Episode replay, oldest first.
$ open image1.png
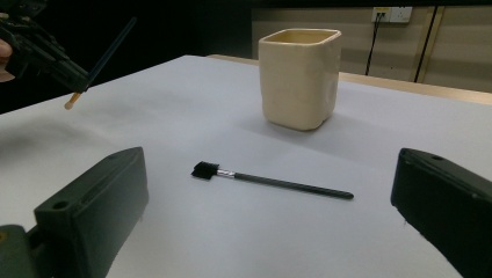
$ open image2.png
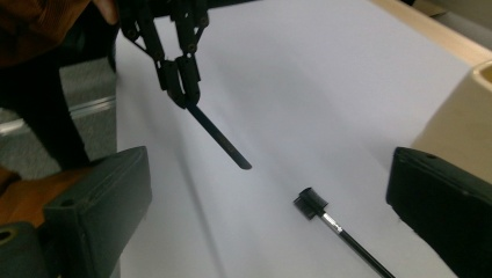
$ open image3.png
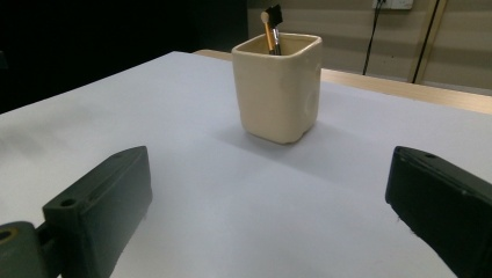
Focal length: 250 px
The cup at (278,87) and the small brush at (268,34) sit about 9.3 cm from each other.
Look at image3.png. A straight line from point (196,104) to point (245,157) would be 16.7 cm long.
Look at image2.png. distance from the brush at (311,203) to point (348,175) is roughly 5.4 cm
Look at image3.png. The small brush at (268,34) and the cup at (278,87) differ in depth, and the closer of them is the cup.
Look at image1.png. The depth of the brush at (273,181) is 25.0 cm.
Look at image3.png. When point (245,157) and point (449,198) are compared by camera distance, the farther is point (245,157).
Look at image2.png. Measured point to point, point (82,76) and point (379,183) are 168.2 cm apart.
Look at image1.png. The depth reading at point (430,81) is 127.8 cm.
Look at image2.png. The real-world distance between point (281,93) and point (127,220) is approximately 29.6 cm.
